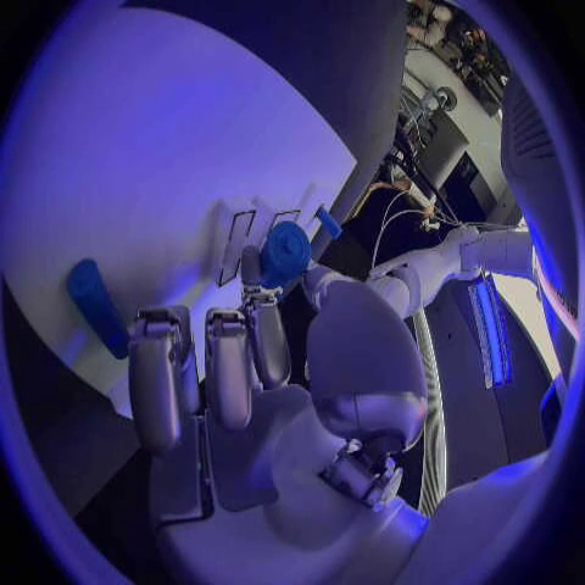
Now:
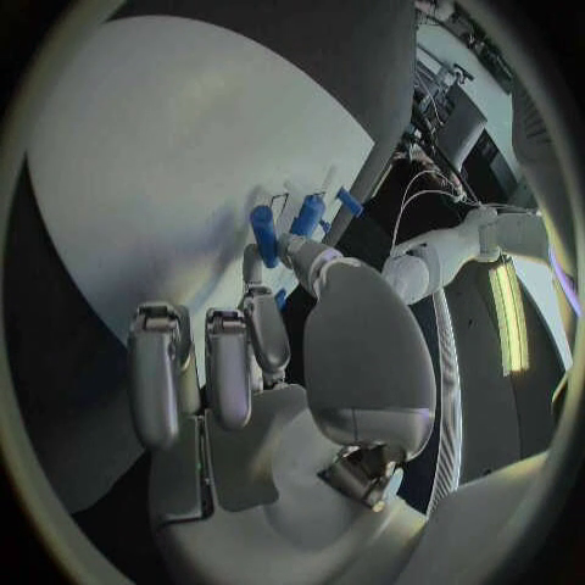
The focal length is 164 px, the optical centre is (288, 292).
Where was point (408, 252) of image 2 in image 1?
[388, 273]
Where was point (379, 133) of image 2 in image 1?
[362, 152]
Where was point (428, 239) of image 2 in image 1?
[408, 259]
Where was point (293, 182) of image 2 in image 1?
[264, 198]
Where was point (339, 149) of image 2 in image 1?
[319, 165]
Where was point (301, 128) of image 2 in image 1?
[275, 137]
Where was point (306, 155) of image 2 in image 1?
[280, 168]
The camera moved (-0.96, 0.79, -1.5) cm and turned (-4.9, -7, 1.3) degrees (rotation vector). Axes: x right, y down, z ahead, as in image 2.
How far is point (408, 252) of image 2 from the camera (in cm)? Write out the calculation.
Same point in image 1: (388, 273)
Lens distortion: too large to triangulate
Depth ≈ 31.4 cm
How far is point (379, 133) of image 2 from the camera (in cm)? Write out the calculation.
Same point in image 1: (362, 152)
Lens distortion: too large to triangulate
Depth ≈ 23.0 cm
